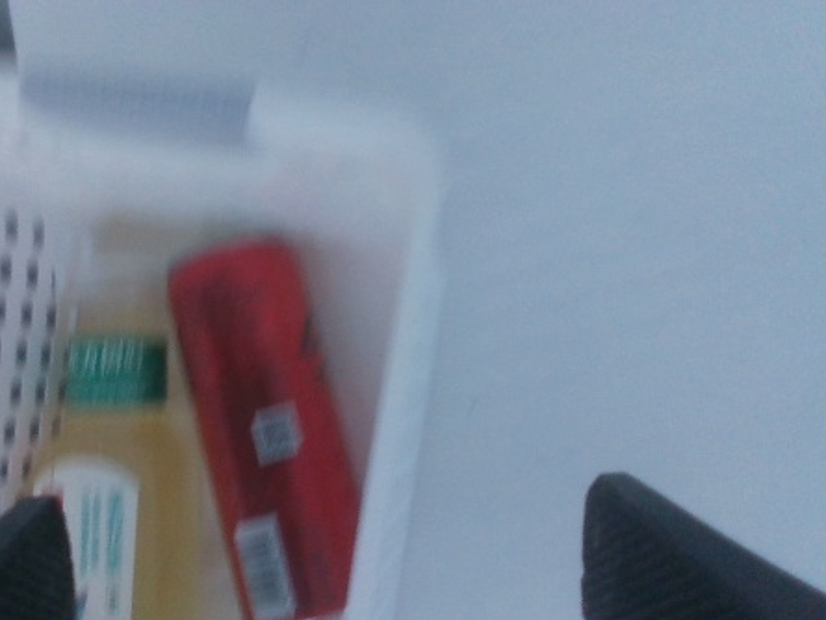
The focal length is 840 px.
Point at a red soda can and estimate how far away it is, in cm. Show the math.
Position in the image: (270, 437)
Endpoints: (207, 454), (338, 422)
Apparent size = √((338 − 207)² + (454 − 422)²) = 135 px
Actual size ≈ 5.4 cm
Distance from the camera = focal length × actual size ÷ apparent size = 840 × 5.4 ÷ 135 = 33.6 cm
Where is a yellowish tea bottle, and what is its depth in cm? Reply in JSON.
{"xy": [112, 511], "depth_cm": 32.5}
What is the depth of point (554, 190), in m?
0.345
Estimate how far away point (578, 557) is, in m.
0.329
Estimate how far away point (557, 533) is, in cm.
33.2
